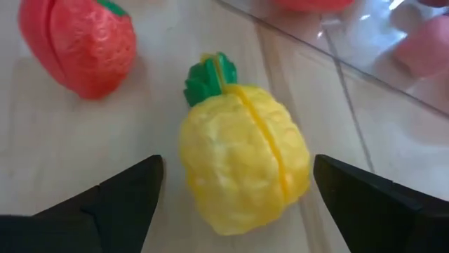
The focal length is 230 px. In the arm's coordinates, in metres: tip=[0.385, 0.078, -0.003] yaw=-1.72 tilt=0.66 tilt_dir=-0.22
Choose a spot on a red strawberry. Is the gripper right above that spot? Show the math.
Red strawberry: at (77, 46)
Spot straight below the gripper: (246, 164)
Offset right in the image ≈ -0.068 m
Offset up in the image ≈ 0.040 m
Image right, in the arm's axes = (cos(yaw), sin(yaw)) = (cos(-1.72), sin(-1.72)) = (-0.149, -0.989)
Image up, in the arm's axes = (-sin(yaw), cos(yaw)) = (0.989, -0.149)
Move = offset right × image right + offset up × image up = -0.068 × (-0.149, -0.989) + 0.040 × (0.989, -0.149) = (0.050, 0.061) m
Target = tip + move = (0.385, 0.078) + (0.050, 0.061) = (0.435, 0.139) m
Distance to move = √(0.050² + 0.061²) = 0.079 m
Lined up (within 0.02 m)? 0.079 ≥ 0.02, so no
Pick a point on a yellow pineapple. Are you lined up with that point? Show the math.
Yellow pineapple: at (241, 169)
Spot straight below the gripper: (246, 164)
Offset right in the image ≈ -0.006 m
Offset up in the image ≈ -0.006 m
Image right, in the arm's axes = (cos(yaw), sin(yaw)) = (cos(-1.72), sin(-1.72)) = (-0.149, -0.989)
Image up, in the arm's axes = (-sin(yaw), cos(yaw)) = (0.989, -0.149)
Move = offset right × image right + offset up × image up = -0.006 × (-0.149, -0.989) + (-0.006) × (0.989, -0.149) = (-0.005, 0.007) m
Target = tip + move = (0.385, 0.078) + (-0.005, 0.007) = (0.380, 0.085) m
Distance to move = √((-0.005)² + 0.007²) = 0.009 m
Lined up (within 0.02 m)? 0.009 < 0.02, so yes
